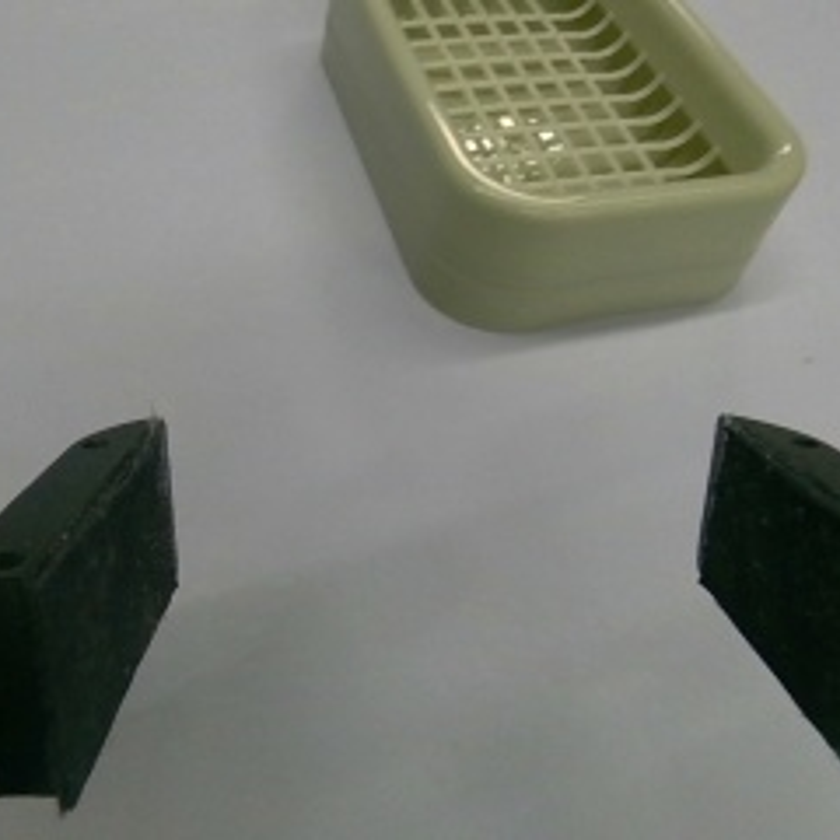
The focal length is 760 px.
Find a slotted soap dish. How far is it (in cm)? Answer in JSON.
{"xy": [579, 148], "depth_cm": 18.2}
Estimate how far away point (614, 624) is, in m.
0.14
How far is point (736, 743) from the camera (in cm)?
12.6
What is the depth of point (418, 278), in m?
0.17
